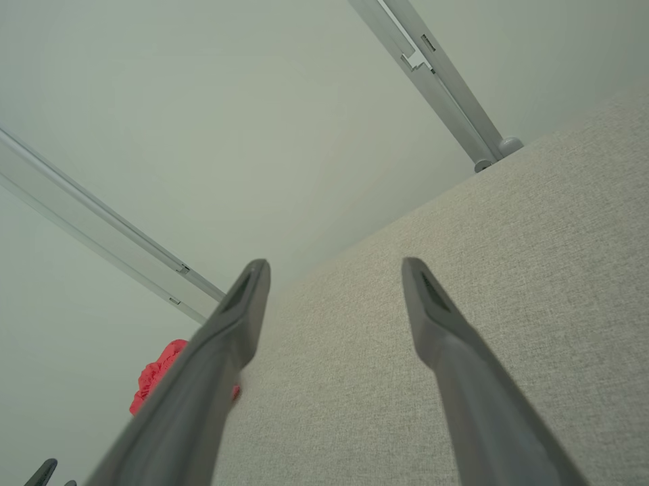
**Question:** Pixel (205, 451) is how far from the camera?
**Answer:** around 6.2 centimetres

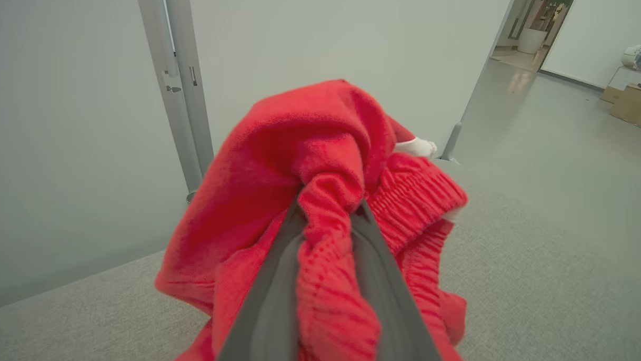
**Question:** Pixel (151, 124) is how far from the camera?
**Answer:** around 46.4 centimetres

